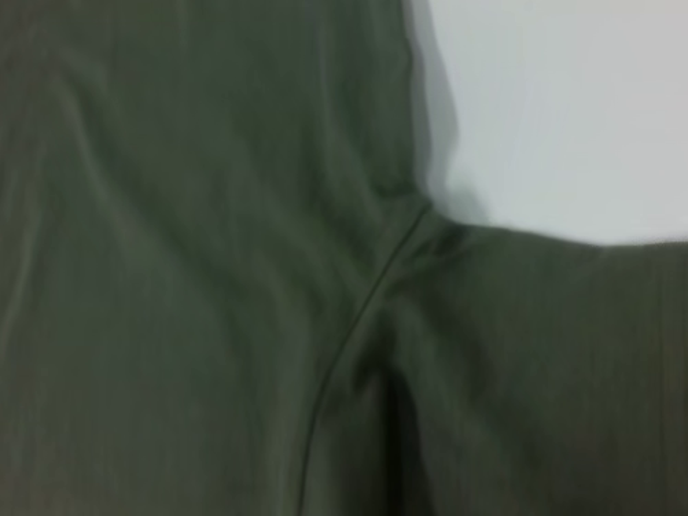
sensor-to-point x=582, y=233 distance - 24 centimetres.
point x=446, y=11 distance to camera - 30 centimetres.
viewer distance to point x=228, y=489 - 28 centimetres.
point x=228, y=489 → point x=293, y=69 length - 16 centimetres.
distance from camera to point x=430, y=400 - 25 centimetres.
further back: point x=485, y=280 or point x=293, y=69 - Point x=293, y=69.
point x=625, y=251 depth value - 24 centimetres.
